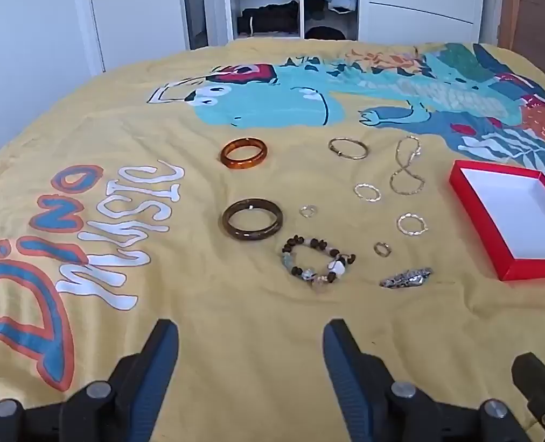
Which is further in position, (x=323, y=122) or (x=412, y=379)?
(x=323, y=122)

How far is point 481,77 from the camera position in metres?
0.897

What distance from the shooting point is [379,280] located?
0.331 metres

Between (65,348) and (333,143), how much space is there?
0.501 m

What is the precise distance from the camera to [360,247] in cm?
37.2

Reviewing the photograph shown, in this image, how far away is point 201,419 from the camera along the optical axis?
0.723 ft

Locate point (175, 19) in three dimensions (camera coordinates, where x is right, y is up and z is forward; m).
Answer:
(-0.552, 1.213, 1.644)

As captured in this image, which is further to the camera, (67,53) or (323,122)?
(67,53)

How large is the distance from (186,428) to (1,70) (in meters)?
1.963

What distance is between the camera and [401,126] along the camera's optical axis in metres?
0.610

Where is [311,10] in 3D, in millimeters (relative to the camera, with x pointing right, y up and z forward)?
(222, 1131, 1510)

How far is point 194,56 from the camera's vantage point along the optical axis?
3.719 ft

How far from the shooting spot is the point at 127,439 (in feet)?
0.191

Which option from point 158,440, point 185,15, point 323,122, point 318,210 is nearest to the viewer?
point 158,440

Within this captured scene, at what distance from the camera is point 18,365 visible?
230mm

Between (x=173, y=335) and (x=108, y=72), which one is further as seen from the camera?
(x=108, y=72)

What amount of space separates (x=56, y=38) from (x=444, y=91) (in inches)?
87.56

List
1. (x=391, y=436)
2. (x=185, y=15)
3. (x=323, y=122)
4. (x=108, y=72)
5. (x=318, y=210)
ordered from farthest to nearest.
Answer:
(x=185, y=15)
(x=108, y=72)
(x=323, y=122)
(x=318, y=210)
(x=391, y=436)

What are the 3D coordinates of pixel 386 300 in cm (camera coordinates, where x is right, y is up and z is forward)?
(11.5, -7.8, 31.0)

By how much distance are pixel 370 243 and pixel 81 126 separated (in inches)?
26.84

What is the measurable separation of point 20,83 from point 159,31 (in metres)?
0.908

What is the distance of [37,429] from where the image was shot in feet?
0.178

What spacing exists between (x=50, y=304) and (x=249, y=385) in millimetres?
230
